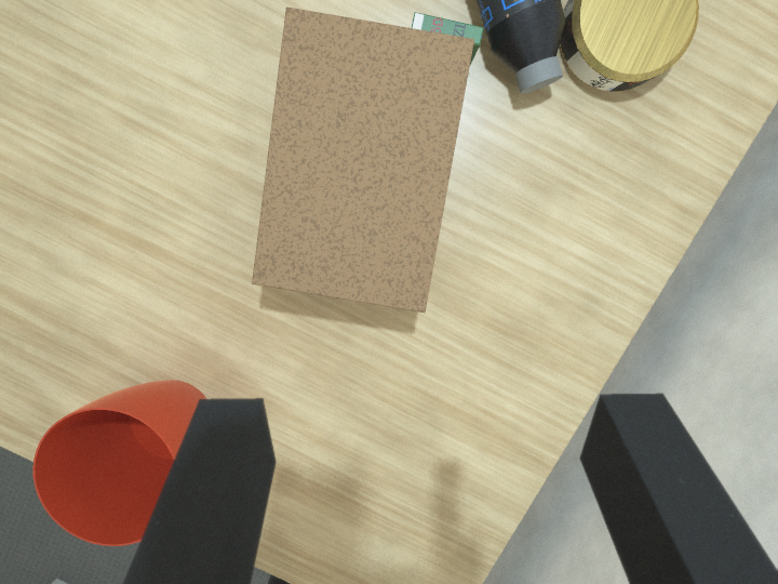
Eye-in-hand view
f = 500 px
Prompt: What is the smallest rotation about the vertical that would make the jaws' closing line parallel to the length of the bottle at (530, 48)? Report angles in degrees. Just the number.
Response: 72

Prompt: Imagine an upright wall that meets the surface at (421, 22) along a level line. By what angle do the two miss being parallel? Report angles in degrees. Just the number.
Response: 90

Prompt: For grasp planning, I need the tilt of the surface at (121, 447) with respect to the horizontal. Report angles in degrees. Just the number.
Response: 76

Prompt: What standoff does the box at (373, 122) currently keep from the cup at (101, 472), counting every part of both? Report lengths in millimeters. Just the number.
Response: 106

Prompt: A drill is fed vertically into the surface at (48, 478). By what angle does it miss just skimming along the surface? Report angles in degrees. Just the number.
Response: 1

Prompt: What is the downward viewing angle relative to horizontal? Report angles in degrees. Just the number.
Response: 81

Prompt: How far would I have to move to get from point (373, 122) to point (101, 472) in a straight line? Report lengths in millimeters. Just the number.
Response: 325

